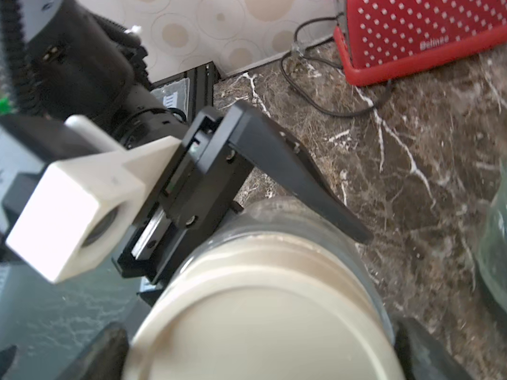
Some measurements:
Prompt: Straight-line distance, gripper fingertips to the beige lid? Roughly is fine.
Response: 7 mm, roughly.

